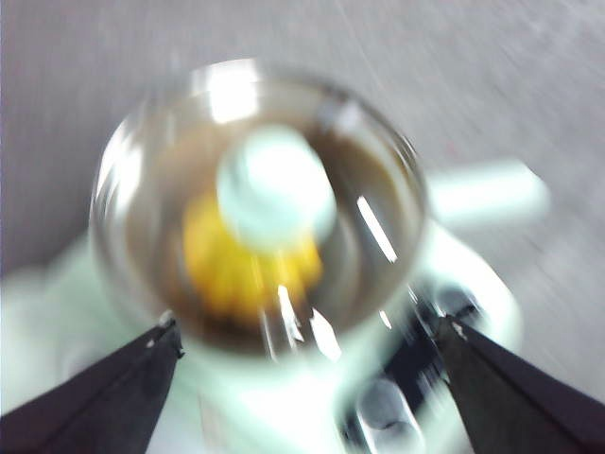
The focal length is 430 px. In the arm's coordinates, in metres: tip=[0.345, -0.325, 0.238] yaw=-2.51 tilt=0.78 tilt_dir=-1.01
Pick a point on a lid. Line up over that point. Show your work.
Lid: at (274, 184)
Spot straight below the gripper: (301, 360)
Error right in the image ≈ -0.013 m
Error up in the image ≈ 0.058 m
Image right, in the arm's axes = (cos(yaw), sin(yaw)) = (cos(-2.51), sin(-2.51)) = (-0.807, -0.590)
Image up, in the arm's axes = (-sin(yaw), cos(yaw)) = (0.590, -0.807)
Move = error right · image right + error up · image up = -0.013 · (-0.807, -0.590) + 0.058 · (0.590, -0.807) = (0.045, -0.039) m
New position = tip + move = (0.345, -0.325) + (0.045, -0.039) = (0.390, -0.364) m
Length of the move = √(0.045² + (-0.039)²) = 0.060 m
Lined up to begin with (within 0.02 m)? 0.060 ≥ 0.02, so no
